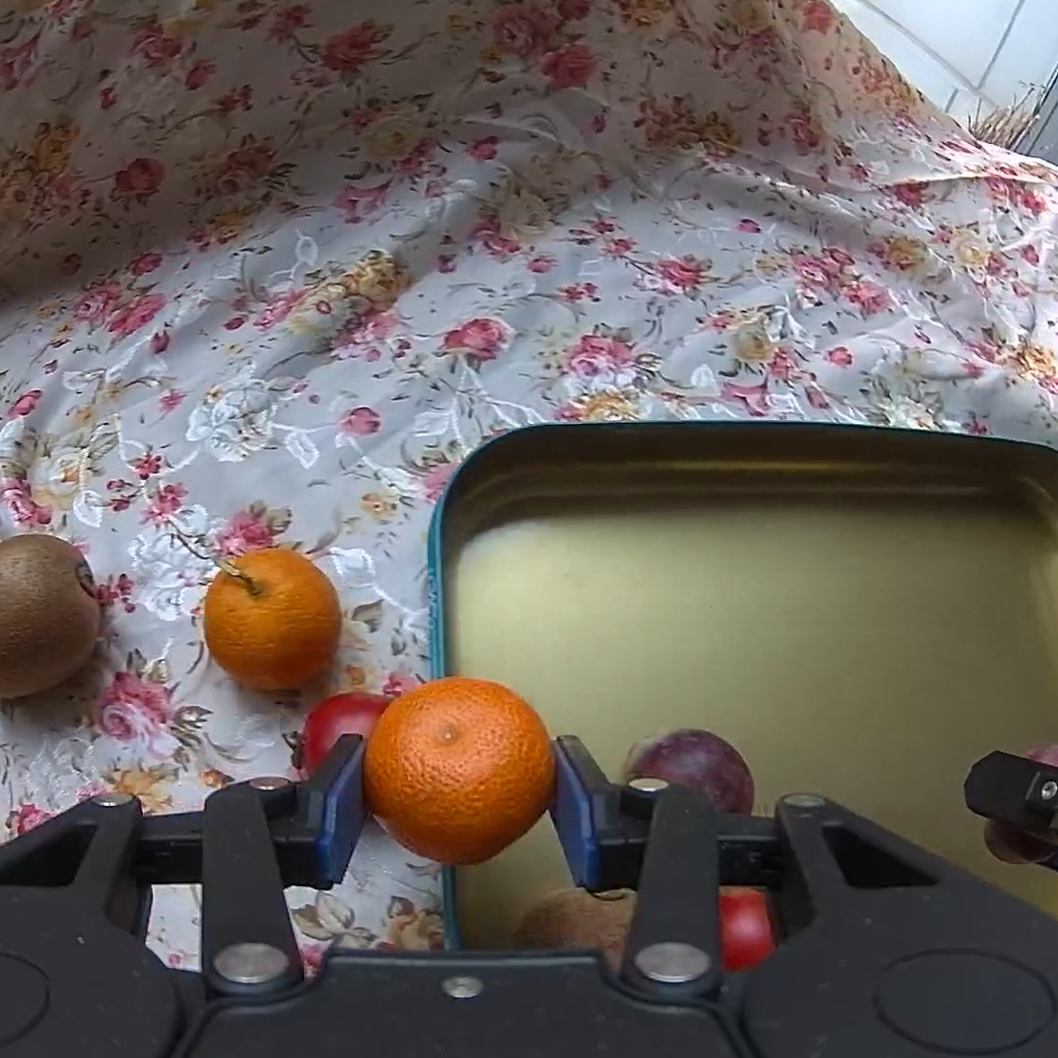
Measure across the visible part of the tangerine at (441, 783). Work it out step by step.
True size ≈ 3.5 cm
Edge pixels: (391, 834), (524, 701)
Size in pixels = √((524 - 391)² + (834 - 701)²) = 188 px
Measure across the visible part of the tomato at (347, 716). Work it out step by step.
True size ≈ 2.7 cm
Edge pixels: (301, 747), (380, 695)
Size in pixels = √((380 - 301)² + (747 - 695)²) = 95 px
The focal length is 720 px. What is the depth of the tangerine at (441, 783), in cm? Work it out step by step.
Distance = focal length × true size / size in pixels = 720 × 3.5 / 188 = 13.4 cm
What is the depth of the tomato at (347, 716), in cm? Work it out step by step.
Distance = focal length × true size / size in pixels = 720 × 2.7 / 95 = 20.5 cm
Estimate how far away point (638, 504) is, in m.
0.250
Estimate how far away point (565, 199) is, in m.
0.325
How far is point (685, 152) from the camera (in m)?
0.336
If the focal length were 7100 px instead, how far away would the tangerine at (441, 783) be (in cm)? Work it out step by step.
Distance = focal length × true size / size in pixels = 7100 × 3.5 / 188 = 132.2 cm
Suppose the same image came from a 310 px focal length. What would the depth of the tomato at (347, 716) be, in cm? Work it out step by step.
Distance = focal length × true size / size in pixels = 310 × 2.7 / 95 = 8.8 cm
